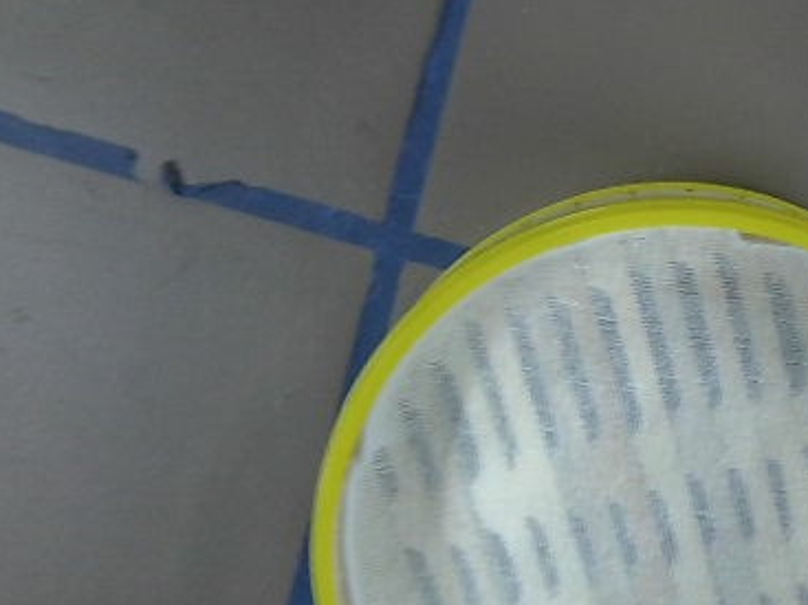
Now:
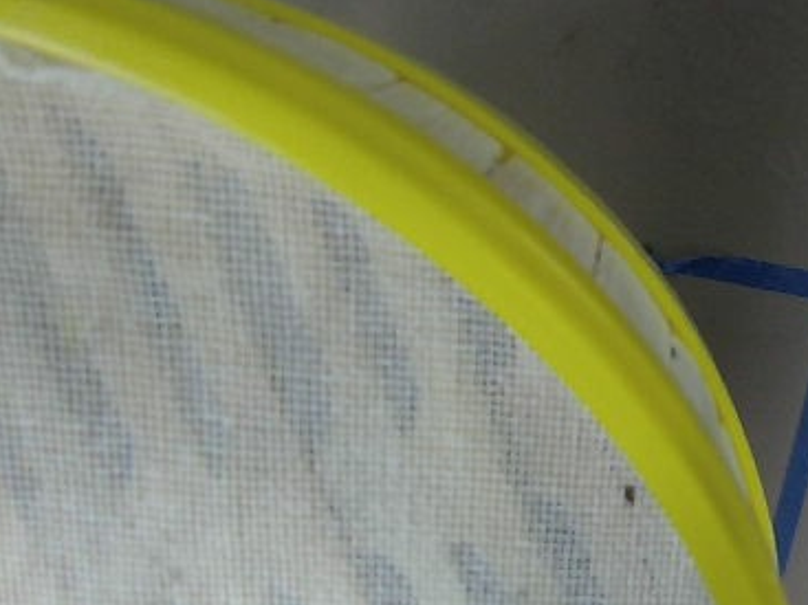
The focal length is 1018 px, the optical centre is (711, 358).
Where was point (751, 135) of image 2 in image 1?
[274, 52]
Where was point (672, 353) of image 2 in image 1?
moved
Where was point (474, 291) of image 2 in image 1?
moved
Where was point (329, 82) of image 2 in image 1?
moved
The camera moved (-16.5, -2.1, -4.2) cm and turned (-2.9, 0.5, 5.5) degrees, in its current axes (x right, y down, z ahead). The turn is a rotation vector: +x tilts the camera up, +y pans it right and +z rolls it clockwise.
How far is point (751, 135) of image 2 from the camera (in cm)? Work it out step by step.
In image 1: (274, 52)
Lens distortion: small
Without the rotation = (274, 52) rotated by (2.9, -0.5, -5.5) degrees = (226, 39)
Shift in x = 226 − 751 = -525 px
Pixels from centre = 226 − 711 = -485 px
Depth = (focal length × move right − pixels from centre × move ahead) ÷ shift = (1018 × (-16.5) − (-485) × (-4.2)) ÷ (-525) = (-16797 − 2037) ÷ (-525) = -18834 ÷ (-525) = 35.9 cm
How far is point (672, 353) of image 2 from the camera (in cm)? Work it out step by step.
In image 1: it moved, so can't triangulate
Estimated depth ≈ 12.5 cm
